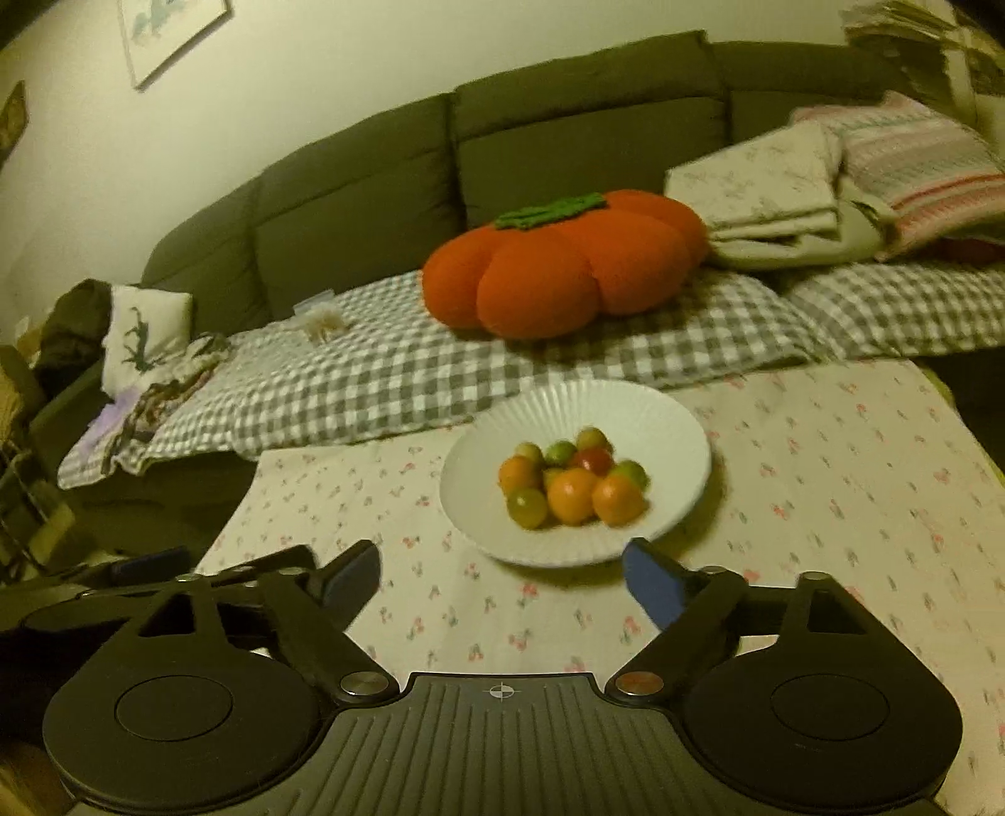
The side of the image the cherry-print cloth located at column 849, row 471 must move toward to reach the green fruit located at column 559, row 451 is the left.
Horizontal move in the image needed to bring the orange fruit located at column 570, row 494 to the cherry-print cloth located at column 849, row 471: right.
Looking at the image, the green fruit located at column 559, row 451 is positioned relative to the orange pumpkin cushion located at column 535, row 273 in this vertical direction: down.
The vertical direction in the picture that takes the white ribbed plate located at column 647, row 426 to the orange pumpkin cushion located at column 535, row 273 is up.
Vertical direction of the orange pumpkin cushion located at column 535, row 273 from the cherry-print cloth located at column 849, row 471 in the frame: up
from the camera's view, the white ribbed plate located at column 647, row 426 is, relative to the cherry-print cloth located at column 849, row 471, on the left.
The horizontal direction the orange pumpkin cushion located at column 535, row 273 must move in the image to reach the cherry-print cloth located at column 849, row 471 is right.
